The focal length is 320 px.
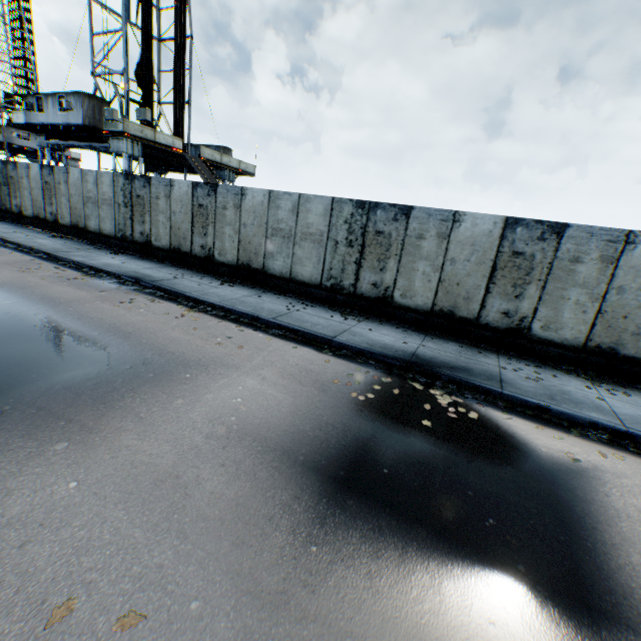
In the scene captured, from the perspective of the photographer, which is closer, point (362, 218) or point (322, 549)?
point (322, 549)

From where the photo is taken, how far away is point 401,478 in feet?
12.8

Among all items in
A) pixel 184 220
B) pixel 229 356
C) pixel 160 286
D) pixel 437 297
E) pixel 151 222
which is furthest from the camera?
pixel 151 222

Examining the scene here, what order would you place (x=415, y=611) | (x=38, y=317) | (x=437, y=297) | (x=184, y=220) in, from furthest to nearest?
1. (x=184, y=220)
2. (x=437, y=297)
3. (x=38, y=317)
4. (x=415, y=611)

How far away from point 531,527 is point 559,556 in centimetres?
32

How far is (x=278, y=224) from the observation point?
1114 centimetres

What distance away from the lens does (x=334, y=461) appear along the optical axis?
4.00 metres

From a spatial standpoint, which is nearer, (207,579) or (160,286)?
(207,579)

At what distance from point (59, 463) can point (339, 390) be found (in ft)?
12.8

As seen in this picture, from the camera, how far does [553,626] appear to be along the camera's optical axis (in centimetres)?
257

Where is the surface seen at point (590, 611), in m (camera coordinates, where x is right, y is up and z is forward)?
(2.29, -2.47, 2.72)

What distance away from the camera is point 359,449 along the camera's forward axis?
4289 mm

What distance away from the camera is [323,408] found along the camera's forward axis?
16.8 ft

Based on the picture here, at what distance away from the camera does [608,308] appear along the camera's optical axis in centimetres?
758

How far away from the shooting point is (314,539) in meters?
2.98

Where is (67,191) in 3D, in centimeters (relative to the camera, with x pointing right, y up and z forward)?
(-1283, 653, 1627)

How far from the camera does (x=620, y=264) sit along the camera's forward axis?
289 inches

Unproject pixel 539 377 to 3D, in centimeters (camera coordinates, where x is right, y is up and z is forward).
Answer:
(495, -128, 725)

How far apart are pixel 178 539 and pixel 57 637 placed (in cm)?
87

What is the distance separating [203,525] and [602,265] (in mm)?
9434

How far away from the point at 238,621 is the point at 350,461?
203 cm

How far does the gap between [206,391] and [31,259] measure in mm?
11523

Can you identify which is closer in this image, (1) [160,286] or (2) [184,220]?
(1) [160,286]
